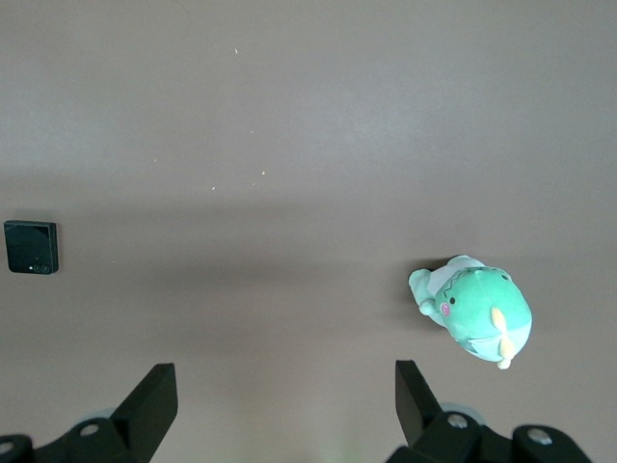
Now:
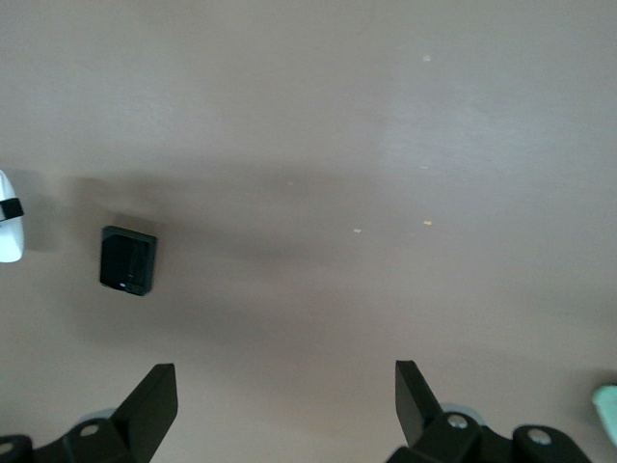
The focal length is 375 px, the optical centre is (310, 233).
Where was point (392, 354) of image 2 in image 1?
[261, 281]
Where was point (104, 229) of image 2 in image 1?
[5, 223]
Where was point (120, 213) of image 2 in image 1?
[19, 208]
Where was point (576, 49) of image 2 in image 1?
[335, 32]
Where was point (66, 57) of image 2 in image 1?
out of view
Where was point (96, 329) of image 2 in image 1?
[15, 314]
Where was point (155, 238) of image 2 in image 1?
[53, 224]
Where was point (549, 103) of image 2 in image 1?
[327, 71]
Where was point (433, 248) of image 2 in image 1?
[271, 191]
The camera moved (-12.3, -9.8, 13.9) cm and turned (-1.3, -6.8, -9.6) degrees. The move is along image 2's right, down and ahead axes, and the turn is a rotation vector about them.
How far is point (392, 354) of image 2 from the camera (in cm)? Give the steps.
In image 1: (261, 281)
Lens distortion: small
With the camera's turn undone = (261, 281) rotated by (1.3, 6.8, 9.6) degrees = (299, 267)
Shift in x = 299 - 392 = -93 px
Pixels from centre = 299 - 310 = -11 px
Depth = (focal length * move right - pixels from centre * move ahead) / shift = (375 * (-12.3) - (-11) * 13.9) / (-93) = (-4612.5 - (-152.9)) / (-93) = -4459.6 / (-93) = 48.0 cm
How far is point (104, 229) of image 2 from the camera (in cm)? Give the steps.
In image 1: (5, 223)
Lens distortion: small
With the camera's turn undone = (5, 223) rotated by (1.3, 6.8, 9.6) degrees = (78, 172)
Shift in y = 172 - 229 = -57 px
Pixels from centre = 172 - 233 = -61 px
Depth = (focal length * move down - pixels from centre * move ahead) / shift = (375 * (-9.8) - (-61) * 13.9) / (-57) = (-3675 - (-847.9)) / (-57) = -2827.1 / (-57) = 49.6 cm
